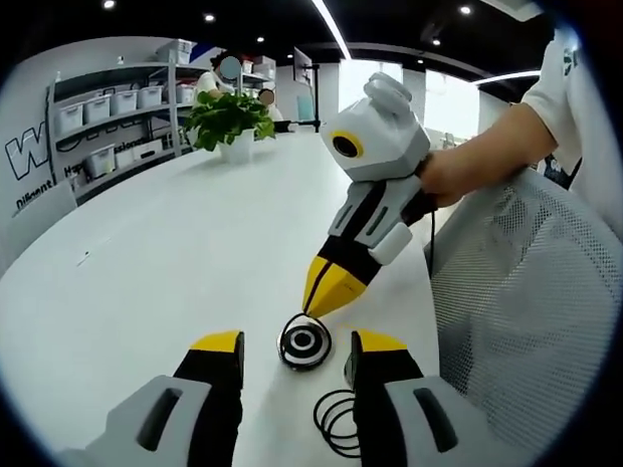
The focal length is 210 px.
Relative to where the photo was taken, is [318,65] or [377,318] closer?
[377,318]

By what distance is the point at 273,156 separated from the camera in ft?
2.764

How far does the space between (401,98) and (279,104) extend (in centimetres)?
609.9

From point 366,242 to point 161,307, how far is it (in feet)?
0.741

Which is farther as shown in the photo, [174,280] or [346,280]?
[174,280]

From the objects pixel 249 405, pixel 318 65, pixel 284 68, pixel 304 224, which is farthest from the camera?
pixel 284 68

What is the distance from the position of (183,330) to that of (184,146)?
8.884ft

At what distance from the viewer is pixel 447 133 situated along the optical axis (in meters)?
4.083

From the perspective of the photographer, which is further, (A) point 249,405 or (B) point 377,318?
(B) point 377,318

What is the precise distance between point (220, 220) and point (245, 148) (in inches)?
20.10

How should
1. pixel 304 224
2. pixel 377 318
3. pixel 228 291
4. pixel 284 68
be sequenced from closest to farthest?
1. pixel 377 318
2. pixel 228 291
3. pixel 304 224
4. pixel 284 68

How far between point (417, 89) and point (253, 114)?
5722 mm

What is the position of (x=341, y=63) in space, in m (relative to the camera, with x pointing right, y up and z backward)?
(0.834, 4.586, -4.366)

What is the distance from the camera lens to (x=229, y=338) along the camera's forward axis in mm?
91

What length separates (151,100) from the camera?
1.418m

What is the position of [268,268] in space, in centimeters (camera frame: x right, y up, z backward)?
(-5.3, -4.3, -25.6)

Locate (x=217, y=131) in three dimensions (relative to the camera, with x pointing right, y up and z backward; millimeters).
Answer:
(-345, 381, -669)

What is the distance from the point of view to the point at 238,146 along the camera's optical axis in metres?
0.735

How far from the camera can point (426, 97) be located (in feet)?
13.740

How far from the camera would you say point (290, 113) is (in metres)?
5.113

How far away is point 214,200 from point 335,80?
5899 millimetres

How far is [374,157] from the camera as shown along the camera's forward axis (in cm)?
14.7

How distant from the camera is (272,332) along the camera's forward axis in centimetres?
17.9
